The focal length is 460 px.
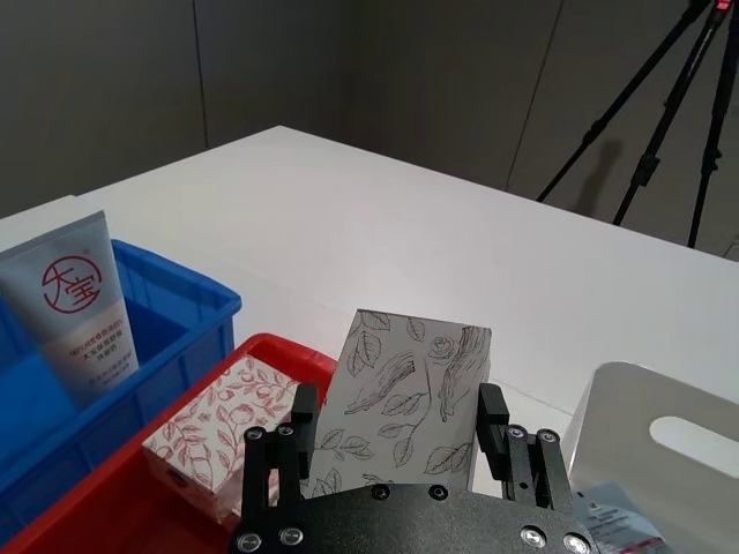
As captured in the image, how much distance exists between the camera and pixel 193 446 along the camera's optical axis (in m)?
0.324

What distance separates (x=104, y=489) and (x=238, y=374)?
12.0cm

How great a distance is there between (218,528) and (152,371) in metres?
0.135

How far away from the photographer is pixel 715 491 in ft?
1.179

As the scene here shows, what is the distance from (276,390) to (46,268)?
0.606ft

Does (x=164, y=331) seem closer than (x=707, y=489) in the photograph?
No

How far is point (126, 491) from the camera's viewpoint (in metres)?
0.325

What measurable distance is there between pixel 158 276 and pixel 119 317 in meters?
0.114

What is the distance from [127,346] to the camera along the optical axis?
0.381m

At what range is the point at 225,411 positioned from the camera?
34.9cm

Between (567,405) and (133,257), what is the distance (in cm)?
50.5

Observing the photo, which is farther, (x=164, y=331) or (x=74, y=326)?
(x=164, y=331)

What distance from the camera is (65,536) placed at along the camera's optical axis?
286 mm

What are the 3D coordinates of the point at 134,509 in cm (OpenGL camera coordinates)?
(-17.8, -17.3, -33.7)

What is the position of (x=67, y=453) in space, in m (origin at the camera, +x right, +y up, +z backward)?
(-0.212, -0.121, -0.313)

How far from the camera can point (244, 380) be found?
14.72 inches

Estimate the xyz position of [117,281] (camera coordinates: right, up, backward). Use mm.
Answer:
(-202, -1, -358)

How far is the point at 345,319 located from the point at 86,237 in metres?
0.316

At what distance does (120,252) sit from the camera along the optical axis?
486mm

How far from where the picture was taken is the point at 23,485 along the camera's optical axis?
28.7 centimetres
